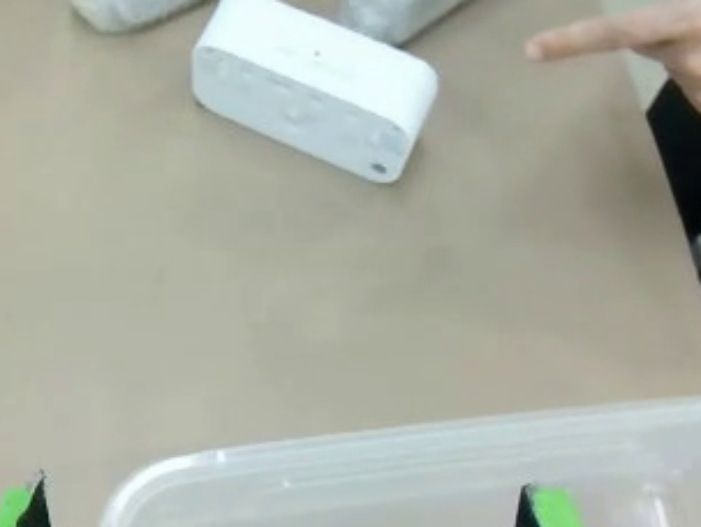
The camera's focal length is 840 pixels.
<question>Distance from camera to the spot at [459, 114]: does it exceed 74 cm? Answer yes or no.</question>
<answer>no</answer>
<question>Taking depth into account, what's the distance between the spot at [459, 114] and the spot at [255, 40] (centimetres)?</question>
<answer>That's roughly 15.3 cm.</answer>
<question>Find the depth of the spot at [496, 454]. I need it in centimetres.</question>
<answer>Maybe 36.0 cm.</answer>
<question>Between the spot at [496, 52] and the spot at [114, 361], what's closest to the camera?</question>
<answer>Should be the spot at [114, 361].</answer>
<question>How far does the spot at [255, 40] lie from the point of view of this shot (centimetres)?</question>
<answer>The camera is 44.8 cm from the spot at [255, 40].</answer>
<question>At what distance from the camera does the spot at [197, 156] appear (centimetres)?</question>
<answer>49.2 cm, roughly.</answer>
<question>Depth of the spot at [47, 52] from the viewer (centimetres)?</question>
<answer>50.7 cm, roughly.</answer>
